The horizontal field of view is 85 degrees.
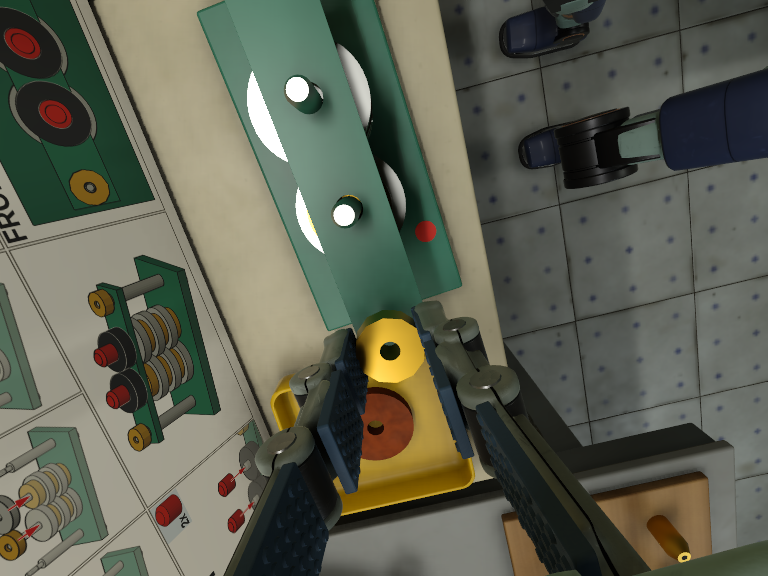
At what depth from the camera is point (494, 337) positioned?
0.315m

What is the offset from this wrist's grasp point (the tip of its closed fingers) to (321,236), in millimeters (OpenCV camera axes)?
(-33, -54, 36)

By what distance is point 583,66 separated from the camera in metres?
0.996

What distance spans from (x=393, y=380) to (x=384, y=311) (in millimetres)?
30

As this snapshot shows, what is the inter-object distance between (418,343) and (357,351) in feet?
0.085

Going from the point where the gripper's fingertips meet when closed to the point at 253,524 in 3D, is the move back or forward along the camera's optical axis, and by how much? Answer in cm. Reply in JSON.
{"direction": "back", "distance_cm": 8.0}

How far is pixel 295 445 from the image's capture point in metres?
0.109

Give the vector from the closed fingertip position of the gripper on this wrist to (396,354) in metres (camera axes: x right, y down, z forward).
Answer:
(0.003, -0.001, 0.013)

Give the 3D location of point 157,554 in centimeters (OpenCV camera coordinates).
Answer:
(-13.4, 15.8, 24.8)

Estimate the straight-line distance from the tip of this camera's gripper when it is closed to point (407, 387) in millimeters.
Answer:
160

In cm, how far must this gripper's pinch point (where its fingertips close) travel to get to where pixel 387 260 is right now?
5.8

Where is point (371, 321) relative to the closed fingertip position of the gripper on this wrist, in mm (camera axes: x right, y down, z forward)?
(-8, -15, 8)

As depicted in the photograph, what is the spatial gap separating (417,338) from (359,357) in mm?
26

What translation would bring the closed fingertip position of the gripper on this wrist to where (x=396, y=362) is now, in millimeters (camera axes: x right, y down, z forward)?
(2, 2, 10)

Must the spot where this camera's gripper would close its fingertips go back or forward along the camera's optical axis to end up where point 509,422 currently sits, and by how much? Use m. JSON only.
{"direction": "back", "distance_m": 0.077}

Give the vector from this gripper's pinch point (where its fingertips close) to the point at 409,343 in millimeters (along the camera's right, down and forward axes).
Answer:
(8, -6, 8)

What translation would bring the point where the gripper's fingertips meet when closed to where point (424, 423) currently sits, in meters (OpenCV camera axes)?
(0.029, 0.077, 0.161)

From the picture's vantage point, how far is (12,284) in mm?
205

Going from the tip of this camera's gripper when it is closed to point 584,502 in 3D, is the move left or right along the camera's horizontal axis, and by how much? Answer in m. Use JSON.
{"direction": "right", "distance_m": 0.033}

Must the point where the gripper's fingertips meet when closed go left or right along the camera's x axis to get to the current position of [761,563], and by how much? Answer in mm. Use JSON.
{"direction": "right", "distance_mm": 29}
